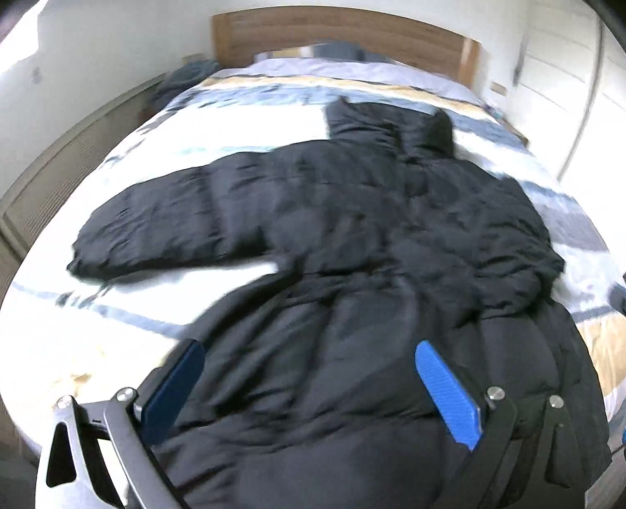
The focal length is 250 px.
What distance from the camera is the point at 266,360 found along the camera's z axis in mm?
196

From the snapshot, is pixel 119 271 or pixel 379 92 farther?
pixel 379 92

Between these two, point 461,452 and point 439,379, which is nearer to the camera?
point 439,379

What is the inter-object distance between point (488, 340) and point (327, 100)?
0.892 meters

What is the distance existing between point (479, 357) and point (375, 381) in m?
0.103

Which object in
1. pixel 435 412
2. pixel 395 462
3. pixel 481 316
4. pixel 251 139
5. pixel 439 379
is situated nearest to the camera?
pixel 439 379

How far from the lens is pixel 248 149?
20.76 inches

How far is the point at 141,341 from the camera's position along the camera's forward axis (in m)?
0.239

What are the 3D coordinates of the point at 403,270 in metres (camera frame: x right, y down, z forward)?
(0.098, 0.016, 0.260)

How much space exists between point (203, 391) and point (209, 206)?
25.1cm

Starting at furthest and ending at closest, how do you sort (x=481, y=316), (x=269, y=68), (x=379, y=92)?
1. (x=269, y=68)
2. (x=379, y=92)
3. (x=481, y=316)

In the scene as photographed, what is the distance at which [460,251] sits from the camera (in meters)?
0.253

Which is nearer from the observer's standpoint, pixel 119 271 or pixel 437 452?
pixel 437 452

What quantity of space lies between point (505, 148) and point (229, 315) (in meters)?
1.122

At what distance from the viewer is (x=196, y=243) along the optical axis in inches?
11.81

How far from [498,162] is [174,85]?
1.817 metres

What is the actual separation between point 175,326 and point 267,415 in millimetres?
155

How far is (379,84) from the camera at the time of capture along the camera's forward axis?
1127 millimetres

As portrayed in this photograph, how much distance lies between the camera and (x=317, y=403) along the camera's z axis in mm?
172

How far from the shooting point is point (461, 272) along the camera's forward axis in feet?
0.779

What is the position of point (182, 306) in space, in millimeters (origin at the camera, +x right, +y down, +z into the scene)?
(-157, 61, 272)

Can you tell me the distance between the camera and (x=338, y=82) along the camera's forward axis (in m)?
1.071

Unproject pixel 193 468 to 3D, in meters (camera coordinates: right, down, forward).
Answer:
(-0.095, 0.169, 0.130)
